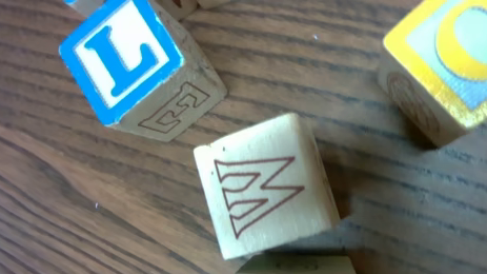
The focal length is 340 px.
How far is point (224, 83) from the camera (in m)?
0.118
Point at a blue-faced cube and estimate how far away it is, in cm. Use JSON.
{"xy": [135, 59], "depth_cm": 9.1}
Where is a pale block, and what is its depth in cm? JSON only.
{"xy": [270, 201], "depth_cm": 8.3}
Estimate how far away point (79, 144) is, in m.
0.130
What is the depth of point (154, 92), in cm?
9.1
